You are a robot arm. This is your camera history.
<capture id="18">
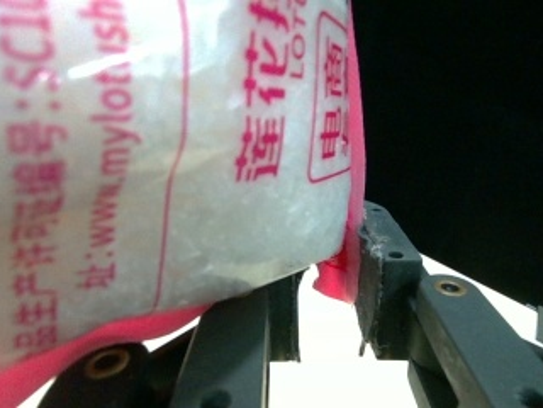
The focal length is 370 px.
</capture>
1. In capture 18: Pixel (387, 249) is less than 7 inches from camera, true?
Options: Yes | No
Yes
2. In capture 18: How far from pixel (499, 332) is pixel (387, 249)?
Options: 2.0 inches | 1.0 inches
1.0 inches
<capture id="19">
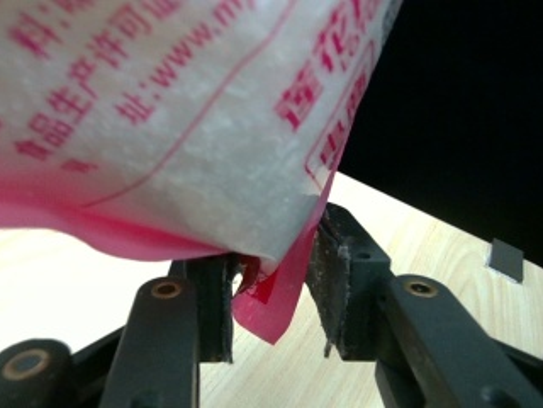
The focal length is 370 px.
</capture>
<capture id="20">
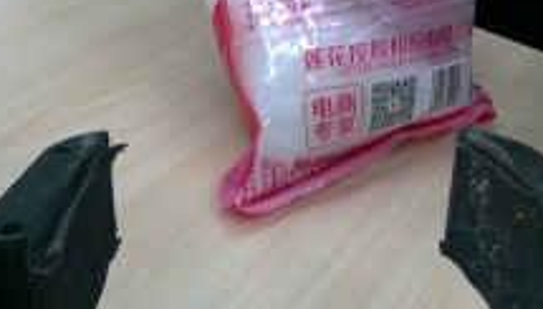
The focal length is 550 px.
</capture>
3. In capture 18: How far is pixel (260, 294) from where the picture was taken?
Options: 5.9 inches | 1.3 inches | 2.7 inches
2.7 inches
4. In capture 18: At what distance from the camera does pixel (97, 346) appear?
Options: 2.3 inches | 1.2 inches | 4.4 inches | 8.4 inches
2.3 inches
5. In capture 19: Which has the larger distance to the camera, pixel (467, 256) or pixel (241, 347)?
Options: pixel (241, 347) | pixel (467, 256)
pixel (467, 256)
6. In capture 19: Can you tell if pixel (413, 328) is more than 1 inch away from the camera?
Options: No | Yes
Yes
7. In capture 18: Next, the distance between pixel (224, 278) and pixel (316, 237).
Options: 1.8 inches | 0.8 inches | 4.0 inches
0.8 inches
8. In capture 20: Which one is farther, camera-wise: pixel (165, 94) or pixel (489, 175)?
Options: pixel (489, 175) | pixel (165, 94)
pixel (165, 94)
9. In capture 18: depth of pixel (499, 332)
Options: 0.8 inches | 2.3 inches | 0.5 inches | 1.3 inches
2.3 inches
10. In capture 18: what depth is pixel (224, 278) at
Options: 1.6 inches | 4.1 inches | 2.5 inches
2.5 inches
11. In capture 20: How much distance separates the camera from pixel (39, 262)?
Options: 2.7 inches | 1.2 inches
2.7 inches
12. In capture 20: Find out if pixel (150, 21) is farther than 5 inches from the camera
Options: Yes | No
Yes
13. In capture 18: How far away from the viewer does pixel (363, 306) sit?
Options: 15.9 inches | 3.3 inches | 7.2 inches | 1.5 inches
3.3 inches
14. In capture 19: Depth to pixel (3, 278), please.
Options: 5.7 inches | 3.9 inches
5.7 inches
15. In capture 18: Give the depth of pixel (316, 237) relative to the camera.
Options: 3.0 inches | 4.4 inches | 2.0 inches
3.0 inches
